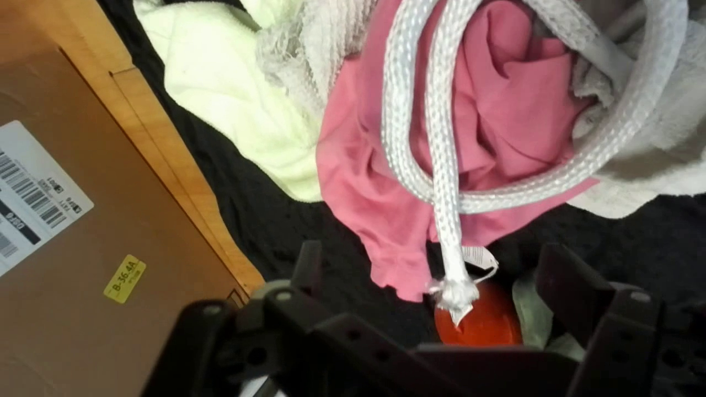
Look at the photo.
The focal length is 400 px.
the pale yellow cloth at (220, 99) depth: 33.7 centimeters
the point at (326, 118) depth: 22.8 centimeters
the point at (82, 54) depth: 41.2 centimeters
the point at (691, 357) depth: 11.1 centimeters
